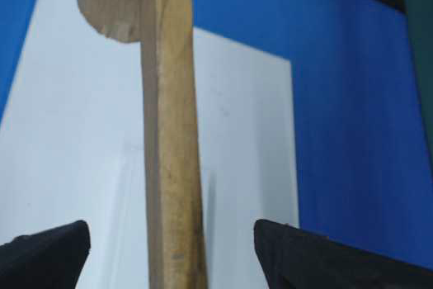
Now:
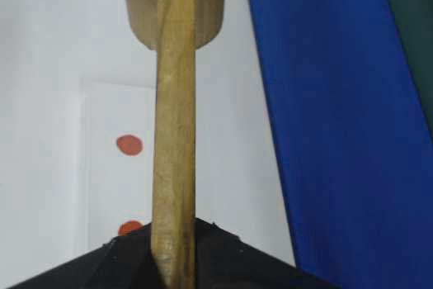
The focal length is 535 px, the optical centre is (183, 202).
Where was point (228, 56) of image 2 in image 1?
[264, 127]
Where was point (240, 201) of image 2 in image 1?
[257, 277]
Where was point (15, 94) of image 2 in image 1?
[51, 131]
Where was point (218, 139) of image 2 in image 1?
[244, 210]
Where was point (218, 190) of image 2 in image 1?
[237, 263]
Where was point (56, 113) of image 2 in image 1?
[90, 157]
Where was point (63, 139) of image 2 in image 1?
[93, 185]
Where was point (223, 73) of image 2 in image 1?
[257, 144]
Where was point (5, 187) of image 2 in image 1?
[27, 226]
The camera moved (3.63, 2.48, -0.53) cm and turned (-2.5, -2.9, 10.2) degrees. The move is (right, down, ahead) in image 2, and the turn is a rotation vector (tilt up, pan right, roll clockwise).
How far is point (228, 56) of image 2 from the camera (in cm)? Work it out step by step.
Same point in image 1: (264, 127)
Lens distortion: small
Without the rotation = (264, 127) rotated by (2.5, 2.9, -10.2) degrees = (276, 87)
Shift in x = 276 − 228 = 48 px
Pixels from centre = 276 − 183 = 93 px
Depth = (focal length × move right − pixels from centre × move ahead) ÷ shift = (535 × 3.63 − 93 × (-0.53)) ÷ 48 = (1942.05 − (-49.29)) ÷ 48 = 1991.34 ÷ 48 = 41.5 cm
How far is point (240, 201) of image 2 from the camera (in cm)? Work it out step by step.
Same point in image 1: (257, 277)
Lens distortion: small
Without the rotation = (257, 277) rotated by (2.5, 2.9, -10.2) degrees = (294, 237)
Shift in x = 294 − 240 = 54 px
Pixels from centre = 294 − 183 = 111 px
Depth = (focal length × move right − pixels from centre × move ahead) ÷ shift = (535 × 3.63 − 111 × (-0.53)) ÷ 54 = (1942.05 − (-58.83)) ÷ 54 = 2000.88 ÷ 54 = 37.1 cm
